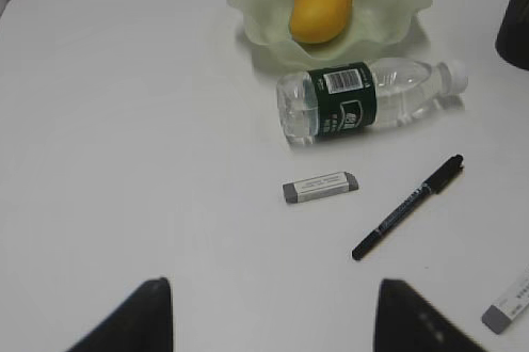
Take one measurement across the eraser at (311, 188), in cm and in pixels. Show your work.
Physical size ~ 6.4 cm
Edges: (284, 195), (356, 179)
Size in the image = sqrt((356 - 284)**2 + (195 - 179)**2) = 74 px
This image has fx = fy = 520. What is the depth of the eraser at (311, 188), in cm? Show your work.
Distance from the camera = focal length * physical size / size in the image = 520 * 6.4 / 74 = 45.0 cm
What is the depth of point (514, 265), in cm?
39.5
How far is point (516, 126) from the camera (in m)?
0.490
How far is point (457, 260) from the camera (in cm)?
40.0
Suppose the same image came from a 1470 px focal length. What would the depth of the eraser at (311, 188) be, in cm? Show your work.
Distance from the camera = focal length * physical size / size in the image = 1470 * 6.4 / 74 = 127.1 cm
